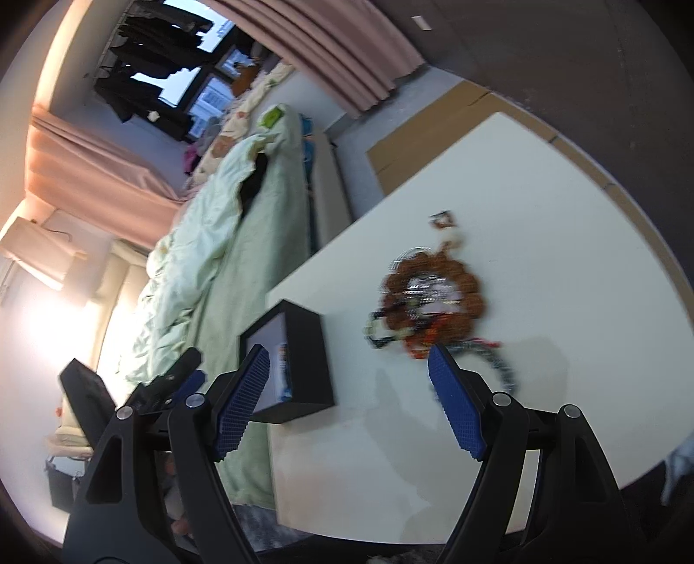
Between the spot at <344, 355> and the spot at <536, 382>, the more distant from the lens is the spot at <344, 355>.
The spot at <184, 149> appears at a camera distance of 224.1cm.
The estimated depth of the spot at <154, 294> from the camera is 117.8cm.
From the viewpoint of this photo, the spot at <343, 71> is 119.5cm away.
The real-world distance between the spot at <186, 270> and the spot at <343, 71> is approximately 133.3cm.
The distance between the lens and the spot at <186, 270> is 77.2cm.
